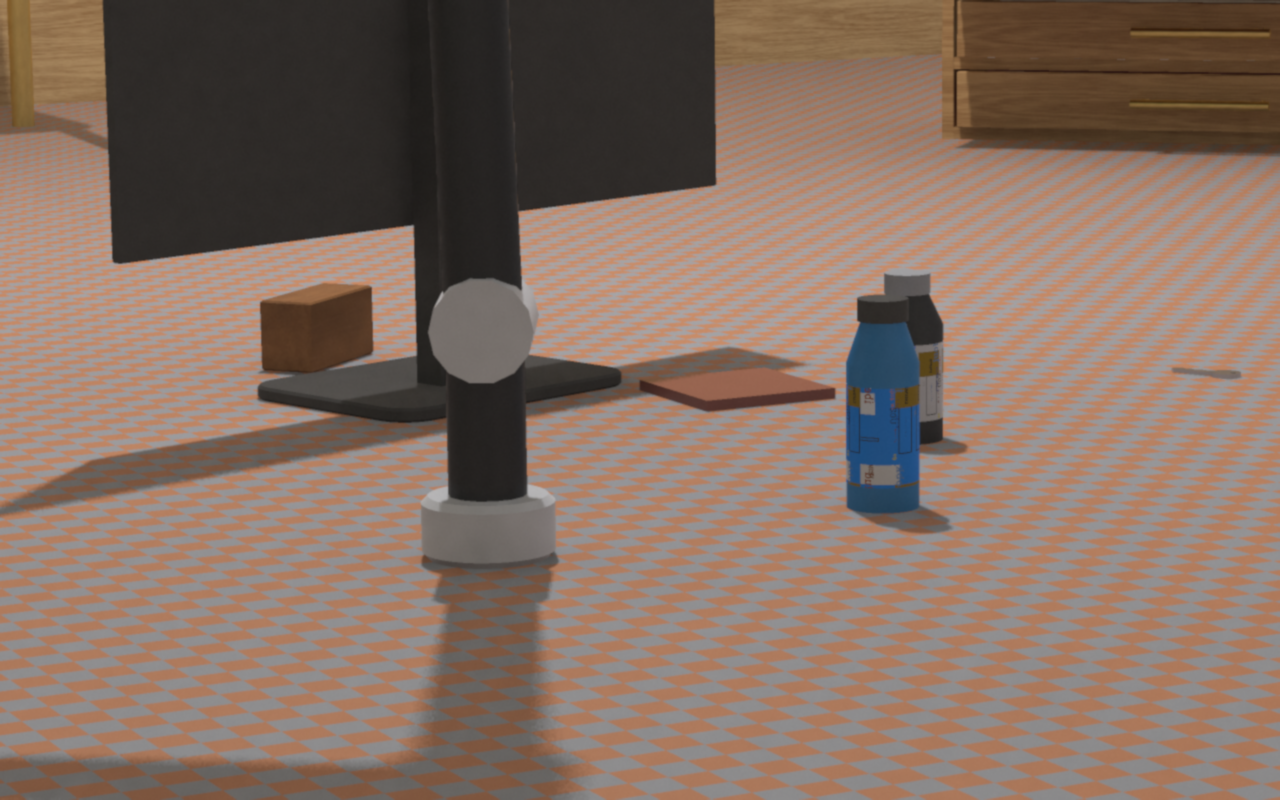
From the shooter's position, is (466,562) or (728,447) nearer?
(466,562)

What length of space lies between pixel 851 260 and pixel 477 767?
165.5 centimetres

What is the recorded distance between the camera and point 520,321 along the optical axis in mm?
1965

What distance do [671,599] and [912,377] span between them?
0.28 metres

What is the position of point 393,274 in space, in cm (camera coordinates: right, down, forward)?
(-21.4, -10.9, 315.1)

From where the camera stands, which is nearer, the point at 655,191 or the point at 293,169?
the point at 293,169

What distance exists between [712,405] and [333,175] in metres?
0.30

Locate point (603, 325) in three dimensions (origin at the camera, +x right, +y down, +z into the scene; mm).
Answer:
(-29, -58, 2848)

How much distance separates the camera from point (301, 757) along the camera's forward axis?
1.61m

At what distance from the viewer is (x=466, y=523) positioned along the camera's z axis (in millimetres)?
1980

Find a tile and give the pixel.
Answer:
[736,389]

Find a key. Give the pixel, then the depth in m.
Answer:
(1213,374), 2.570 m

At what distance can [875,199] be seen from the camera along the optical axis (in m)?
3.65

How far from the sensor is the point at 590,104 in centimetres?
262.6

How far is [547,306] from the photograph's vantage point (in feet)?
9.69

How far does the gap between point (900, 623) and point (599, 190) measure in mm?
853

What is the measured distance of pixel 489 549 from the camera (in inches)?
77.99

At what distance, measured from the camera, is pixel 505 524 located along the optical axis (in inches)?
77.95
